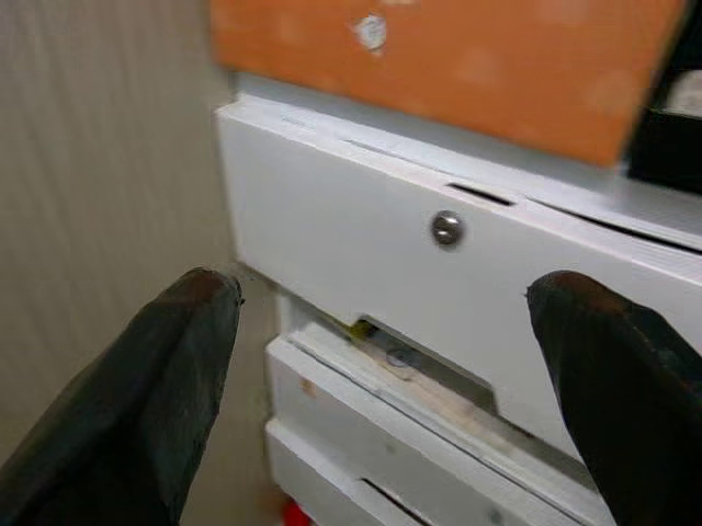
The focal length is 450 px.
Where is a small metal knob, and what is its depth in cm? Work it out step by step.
Position in the image: (445, 228)
Edge pixels: (430, 228), (463, 228)
Size in pixels = 463 - 430 = 33 px
True size ≈ 1.8 cm
Distance = focal length * true size / size in pixels = 450 * 1.8 / 33 = 24.5 cm
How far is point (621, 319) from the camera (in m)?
0.07
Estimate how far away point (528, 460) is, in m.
0.35
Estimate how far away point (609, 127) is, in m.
0.19
